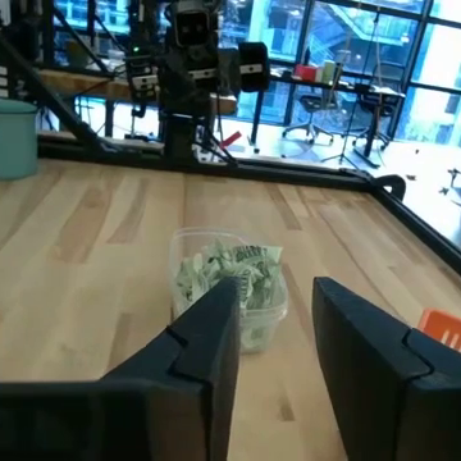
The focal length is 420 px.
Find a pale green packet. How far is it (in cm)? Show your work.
Position in the image: (243, 261)
Opposite edges: (179, 269), (280, 279)
Size in pixels = √((280 − 179)² + (279 − 269)²) = 101 px
Actual size ≈ 8.6 cm
Depth = focal length × actual size / size in pixels = 420 × 8.6 / 101 = 35.8 cm
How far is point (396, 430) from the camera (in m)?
0.061
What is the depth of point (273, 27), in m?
4.185
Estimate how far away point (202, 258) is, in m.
0.379
